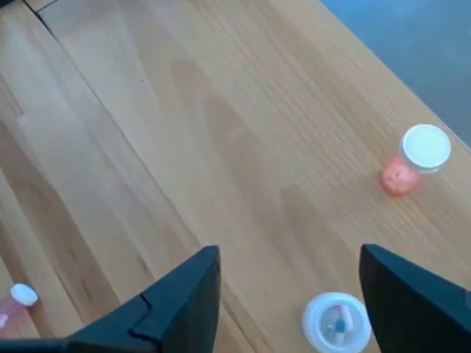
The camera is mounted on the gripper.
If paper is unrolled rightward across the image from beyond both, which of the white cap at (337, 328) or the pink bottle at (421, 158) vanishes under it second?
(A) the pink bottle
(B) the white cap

A

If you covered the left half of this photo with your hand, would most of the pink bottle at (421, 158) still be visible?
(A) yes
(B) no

A

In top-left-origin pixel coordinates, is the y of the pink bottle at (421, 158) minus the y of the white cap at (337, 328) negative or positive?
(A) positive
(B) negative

B

